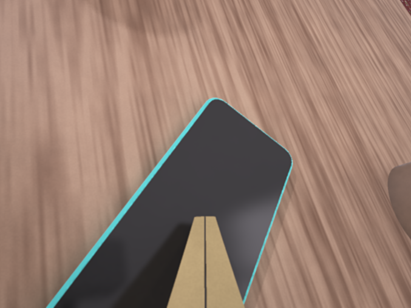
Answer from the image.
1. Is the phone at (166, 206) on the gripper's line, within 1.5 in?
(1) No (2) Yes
2
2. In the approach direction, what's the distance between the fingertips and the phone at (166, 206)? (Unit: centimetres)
0.8 cm
